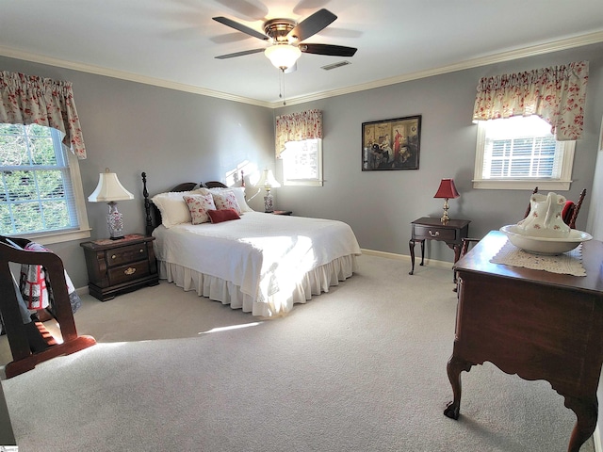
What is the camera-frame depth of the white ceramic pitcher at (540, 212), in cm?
142.1
